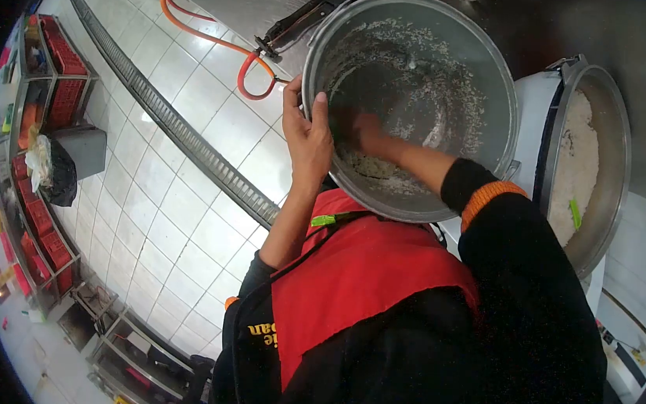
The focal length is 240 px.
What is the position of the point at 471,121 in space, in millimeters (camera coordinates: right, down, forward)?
(304, -167, 409)

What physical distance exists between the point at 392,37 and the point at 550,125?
340 millimetres

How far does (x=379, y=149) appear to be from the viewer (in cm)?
37.1

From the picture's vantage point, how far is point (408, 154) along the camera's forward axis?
33.7cm

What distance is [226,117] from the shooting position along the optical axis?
1.168 meters

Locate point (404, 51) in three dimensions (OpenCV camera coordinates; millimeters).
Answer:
(181, -348, 450)

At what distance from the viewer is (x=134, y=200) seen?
1324mm

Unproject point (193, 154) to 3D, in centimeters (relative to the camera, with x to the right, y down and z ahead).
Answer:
(-79.6, -28.1, 129.2)

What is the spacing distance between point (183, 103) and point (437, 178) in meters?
1.399

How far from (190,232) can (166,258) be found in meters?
0.356

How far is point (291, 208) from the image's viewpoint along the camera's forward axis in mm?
301

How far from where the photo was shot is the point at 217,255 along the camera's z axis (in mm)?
1401

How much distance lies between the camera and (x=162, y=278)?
4.931 feet

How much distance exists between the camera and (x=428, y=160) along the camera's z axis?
30.8cm

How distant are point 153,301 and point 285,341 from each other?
2146 millimetres

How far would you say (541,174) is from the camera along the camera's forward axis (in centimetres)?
24.0
